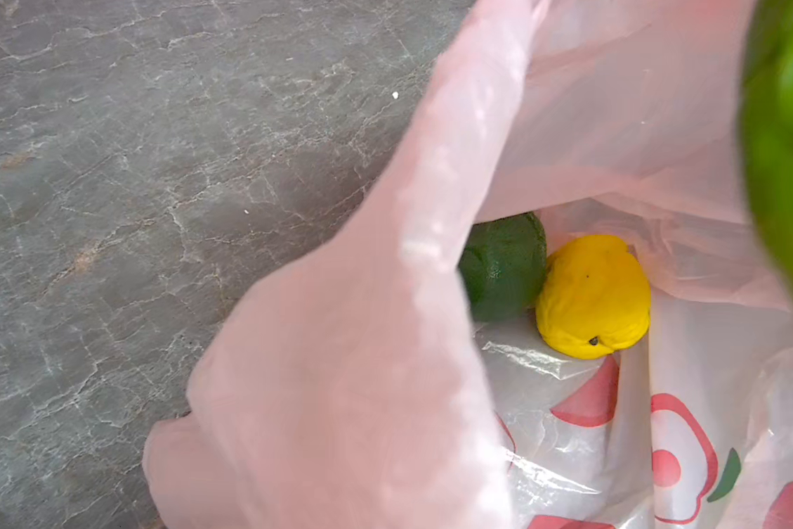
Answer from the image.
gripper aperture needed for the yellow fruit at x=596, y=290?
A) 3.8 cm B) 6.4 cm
B
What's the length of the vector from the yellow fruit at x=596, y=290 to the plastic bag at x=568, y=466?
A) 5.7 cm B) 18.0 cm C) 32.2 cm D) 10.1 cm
D
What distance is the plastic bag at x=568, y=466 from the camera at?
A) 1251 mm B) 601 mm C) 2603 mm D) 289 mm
D
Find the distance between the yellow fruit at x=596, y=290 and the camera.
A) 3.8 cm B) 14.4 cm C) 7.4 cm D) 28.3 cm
D
